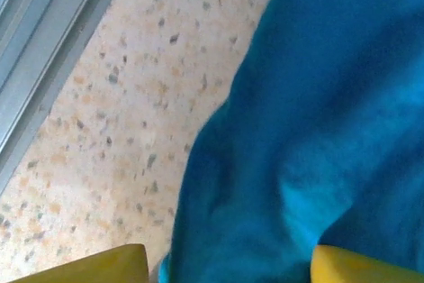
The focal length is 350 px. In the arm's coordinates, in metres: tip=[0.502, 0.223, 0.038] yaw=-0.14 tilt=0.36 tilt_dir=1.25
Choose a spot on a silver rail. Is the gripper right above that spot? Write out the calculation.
Silver rail: pixel (16, 73)
Where the gripper would land: (226, 249)
Gap right in the image ≈ -0.064 m
Gap up in the image ≈ 0.052 m
Image right, in the arm's axes = (cos(yaw), sin(yaw)) = (cos(-0.14), sin(-0.14)) = (0.990, -0.140)
Image up, in the arm's axes = (-sin(yaw), cos(yaw)) = (0.140, 0.990)
Move = gap right * image right + gap up * image up = -0.064 * (0.990, -0.140) + 0.052 * (0.140, 0.990) = (-0.056, 0.060) m
Target = tip + move = (0.502, 0.223) + (-0.056, 0.060) = (0.446, 0.283) m
Distance to move = sqrt((-0.056)^2 + 0.060^2) = 0.082 m
Lined up (within 0.02 m)? 0.082 >= 0.02, so no
